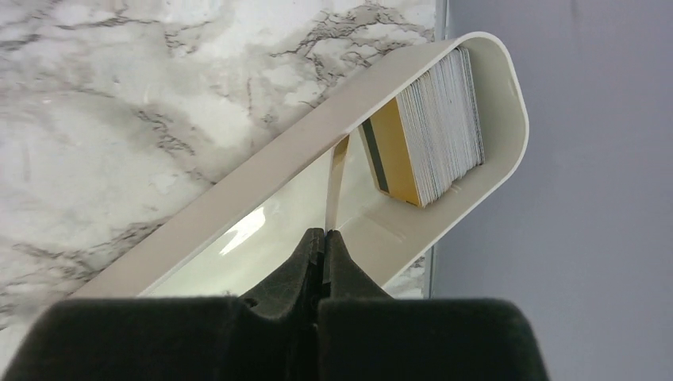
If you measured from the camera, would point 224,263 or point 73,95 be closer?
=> point 73,95
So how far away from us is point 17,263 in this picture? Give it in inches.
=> about 8in
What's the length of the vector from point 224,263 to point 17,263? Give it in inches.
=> about 5in
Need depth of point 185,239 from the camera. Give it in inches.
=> about 8in
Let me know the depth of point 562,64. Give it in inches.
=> about 9in
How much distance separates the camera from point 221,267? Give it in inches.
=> about 10in
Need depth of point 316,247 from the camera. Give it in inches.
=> about 5in
